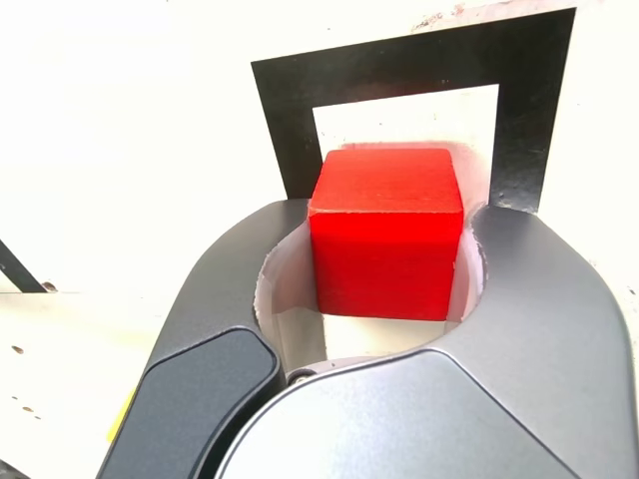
* **closest between the point at x=345, y=167 and the point at x=590, y=274:** the point at x=590, y=274
* **the point at x=177, y=320 depth:** 7.8 centimetres
* **sensor-to-point at x=370, y=192 distance:** 10.9 centimetres
* **estimated depth of the point at x=322, y=191:** 11.1 centimetres
